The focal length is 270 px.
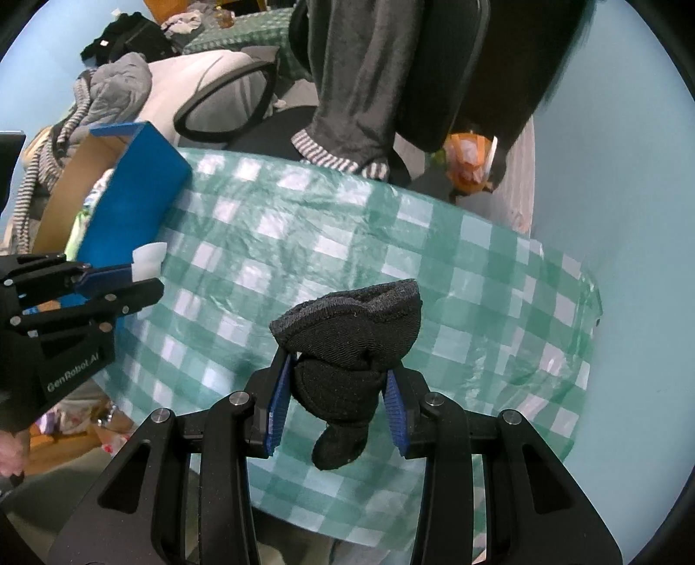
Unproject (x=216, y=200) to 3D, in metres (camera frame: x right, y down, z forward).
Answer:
(-0.150, -0.100, 0.302)

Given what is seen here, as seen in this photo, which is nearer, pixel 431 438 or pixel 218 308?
pixel 431 438

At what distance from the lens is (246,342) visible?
0.260m

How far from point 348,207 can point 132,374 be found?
0.350 metres

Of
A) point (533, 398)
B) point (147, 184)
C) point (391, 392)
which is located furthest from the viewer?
point (147, 184)

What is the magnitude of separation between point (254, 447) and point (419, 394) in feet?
0.178

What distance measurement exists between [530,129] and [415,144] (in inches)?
23.33

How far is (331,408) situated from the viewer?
9.9 cm

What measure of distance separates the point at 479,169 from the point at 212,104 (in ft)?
3.371

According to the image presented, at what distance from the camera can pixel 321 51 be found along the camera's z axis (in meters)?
0.416

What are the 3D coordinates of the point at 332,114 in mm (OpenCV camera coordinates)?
(-9, -383, 534)

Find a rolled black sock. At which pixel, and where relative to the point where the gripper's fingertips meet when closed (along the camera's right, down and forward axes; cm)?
[352,343], offset (0.5, -1.4, -3.5)

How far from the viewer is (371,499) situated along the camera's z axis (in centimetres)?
20.6

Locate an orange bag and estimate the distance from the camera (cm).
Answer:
(469, 165), 67.1 cm

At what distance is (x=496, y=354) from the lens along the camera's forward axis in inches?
8.90

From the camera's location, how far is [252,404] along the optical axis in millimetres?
74

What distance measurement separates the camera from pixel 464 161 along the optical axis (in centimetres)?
67.7

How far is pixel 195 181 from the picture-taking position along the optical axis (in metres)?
0.315

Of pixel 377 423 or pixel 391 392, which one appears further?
pixel 377 423
